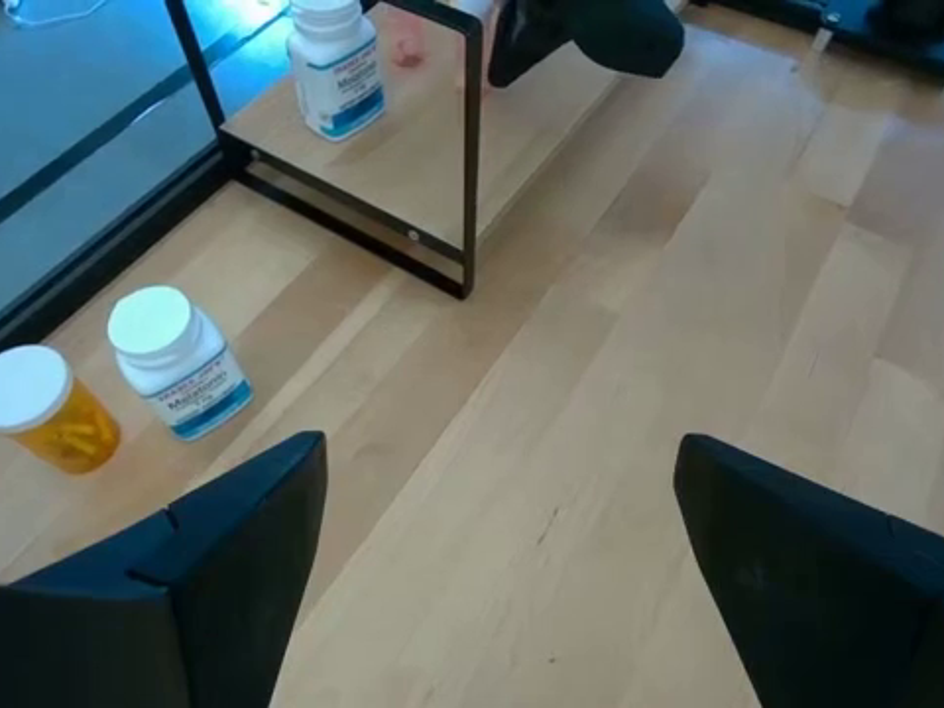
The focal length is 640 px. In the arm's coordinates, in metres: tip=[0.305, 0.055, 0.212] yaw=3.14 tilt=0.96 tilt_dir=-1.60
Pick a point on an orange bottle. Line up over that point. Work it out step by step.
Orange bottle: pixel (48, 410)
Going straight down, the gripper lands at: (454, 676)
Gap right in the image ~ -0.191 m
Gap up in the image ~ 0.103 m
Image right, in the arm's axes = (cos(yaw), sin(yaw)) = (cos(3.14), sin(3.14)) = (-1.000, 0.002)
Image up, in the arm's axes = (-sin(yaw), cos(yaw)) = (-0.002, -1.000)
Move = gap right * image right + gap up * image up = -0.191 * (-1.000, 0.002) + 0.103 * (-0.002, -1.000) = (0.191, -0.103) m
Goal = tip + move = (0.305, 0.055) + (0.191, -0.103) = (0.496, -0.048) m
Length of the move = sqrt(0.191**2 + (-0.103)**2) = 0.217 m
Lined up before moving (within 0.02 m)? 0.217 >= 0.02, so no
